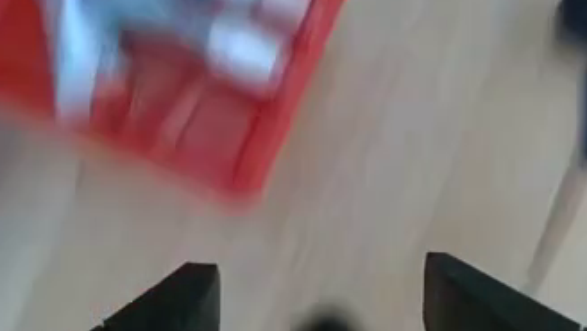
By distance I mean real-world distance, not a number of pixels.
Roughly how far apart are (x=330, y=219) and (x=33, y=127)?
13.0 cm

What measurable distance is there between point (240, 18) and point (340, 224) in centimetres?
9.3

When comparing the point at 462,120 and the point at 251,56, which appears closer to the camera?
the point at 251,56

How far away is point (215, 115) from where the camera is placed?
0.794 feet

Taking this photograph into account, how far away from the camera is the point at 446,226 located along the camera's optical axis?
247 mm

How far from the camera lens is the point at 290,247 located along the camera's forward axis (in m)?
0.242

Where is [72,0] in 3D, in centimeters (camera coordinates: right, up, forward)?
(-8.5, 6.4, 22.0)

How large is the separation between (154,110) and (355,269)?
107mm

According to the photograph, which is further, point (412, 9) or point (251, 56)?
point (412, 9)

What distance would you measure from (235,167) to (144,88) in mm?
51

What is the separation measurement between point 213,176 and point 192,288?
0.149m

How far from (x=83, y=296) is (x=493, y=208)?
0.573 feet

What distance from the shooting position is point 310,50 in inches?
8.37

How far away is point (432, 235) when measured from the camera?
246mm

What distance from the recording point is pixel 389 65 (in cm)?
25.4

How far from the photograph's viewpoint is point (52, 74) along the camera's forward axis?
0.237 m

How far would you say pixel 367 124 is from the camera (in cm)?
25.0

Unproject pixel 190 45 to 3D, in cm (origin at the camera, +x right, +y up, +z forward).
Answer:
(-4.1, 4.7, 22.6)

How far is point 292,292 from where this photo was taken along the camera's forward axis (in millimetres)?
240

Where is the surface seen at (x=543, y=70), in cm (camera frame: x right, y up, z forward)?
(10.8, 4.1, 25.7)
